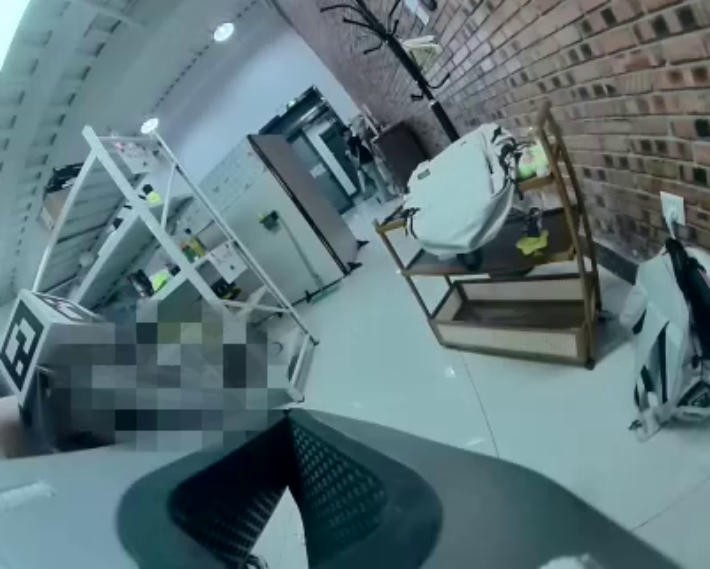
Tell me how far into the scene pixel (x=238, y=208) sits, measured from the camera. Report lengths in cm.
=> 262.6 cm or so.
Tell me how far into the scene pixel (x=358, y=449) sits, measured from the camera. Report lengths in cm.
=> 7.6 cm or so.
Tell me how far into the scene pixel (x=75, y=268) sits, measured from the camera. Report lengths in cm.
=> 169.9 cm or so.
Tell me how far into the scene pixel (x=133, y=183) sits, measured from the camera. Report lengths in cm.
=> 149.5 cm or so.
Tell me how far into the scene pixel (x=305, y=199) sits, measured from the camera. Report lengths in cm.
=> 280.5 cm or so.
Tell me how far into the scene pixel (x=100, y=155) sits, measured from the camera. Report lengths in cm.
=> 89.8 cm or so.
